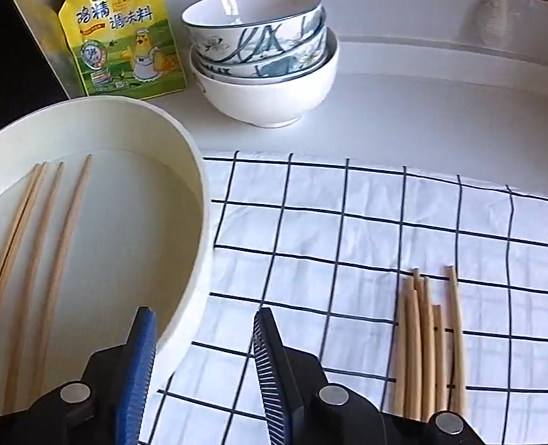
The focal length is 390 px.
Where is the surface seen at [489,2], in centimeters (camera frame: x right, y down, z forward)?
(24.0, -22.8, 31.4)

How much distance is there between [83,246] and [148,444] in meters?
0.158

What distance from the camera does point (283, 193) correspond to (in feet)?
1.013

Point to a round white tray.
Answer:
(189,257)

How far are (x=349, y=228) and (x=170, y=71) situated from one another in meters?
0.263

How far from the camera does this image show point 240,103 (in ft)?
1.013

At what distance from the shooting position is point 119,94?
1.337 ft

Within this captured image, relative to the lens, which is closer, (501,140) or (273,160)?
(273,160)

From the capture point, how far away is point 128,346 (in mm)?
93

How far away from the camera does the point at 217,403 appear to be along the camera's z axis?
0.229 metres

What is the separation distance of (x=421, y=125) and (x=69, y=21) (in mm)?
392

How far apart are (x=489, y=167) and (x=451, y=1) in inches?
6.99

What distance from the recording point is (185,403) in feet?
0.751

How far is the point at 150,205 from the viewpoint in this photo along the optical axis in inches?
11.49

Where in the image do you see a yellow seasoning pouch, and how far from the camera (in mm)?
(120, 30), 363 mm

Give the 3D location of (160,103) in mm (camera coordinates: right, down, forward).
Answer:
(-125, -137, 411)

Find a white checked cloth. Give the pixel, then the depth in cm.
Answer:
(421,244), 28.1 cm

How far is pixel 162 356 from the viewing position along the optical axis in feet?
0.584

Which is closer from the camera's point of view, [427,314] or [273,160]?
[427,314]

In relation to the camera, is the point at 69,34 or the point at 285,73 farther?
the point at 69,34
